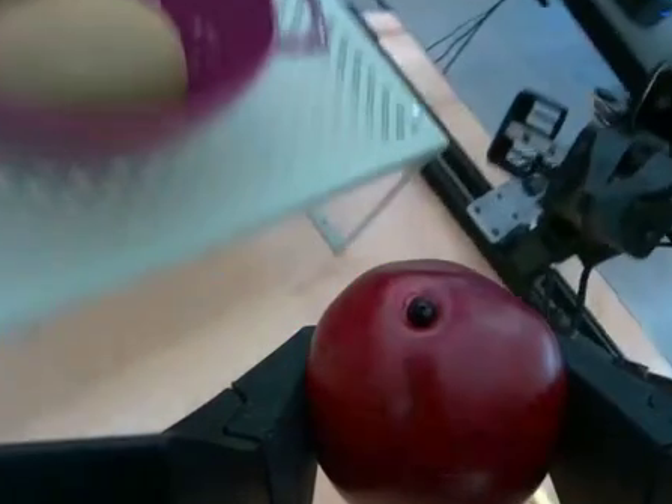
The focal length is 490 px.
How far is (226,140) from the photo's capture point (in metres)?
0.240

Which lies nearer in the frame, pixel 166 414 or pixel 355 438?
pixel 355 438

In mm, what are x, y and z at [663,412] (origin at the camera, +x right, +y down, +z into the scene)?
(45, 22, 62)

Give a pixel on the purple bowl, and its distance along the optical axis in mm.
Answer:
(230, 29), 203 mm

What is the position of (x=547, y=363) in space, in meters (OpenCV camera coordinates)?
(0.035, 0.018, 0.076)

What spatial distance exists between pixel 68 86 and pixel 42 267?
0.201 feet

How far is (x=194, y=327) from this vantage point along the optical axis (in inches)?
13.66

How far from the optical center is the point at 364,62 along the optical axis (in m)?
0.330

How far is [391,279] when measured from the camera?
3.29 inches

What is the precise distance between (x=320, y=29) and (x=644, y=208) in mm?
232

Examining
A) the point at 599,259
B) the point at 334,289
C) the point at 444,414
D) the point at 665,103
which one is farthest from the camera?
the point at 599,259

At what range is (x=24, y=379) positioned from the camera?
289 millimetres

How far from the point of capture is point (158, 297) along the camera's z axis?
347 millimetres

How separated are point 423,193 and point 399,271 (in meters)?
0.461

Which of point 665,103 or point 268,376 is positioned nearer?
point 268,376

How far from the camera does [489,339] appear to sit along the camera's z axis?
0.074 metres

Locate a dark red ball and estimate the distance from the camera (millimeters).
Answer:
[435, 387], 71 millimeters

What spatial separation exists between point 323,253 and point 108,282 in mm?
257

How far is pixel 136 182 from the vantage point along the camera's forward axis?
0.208 m
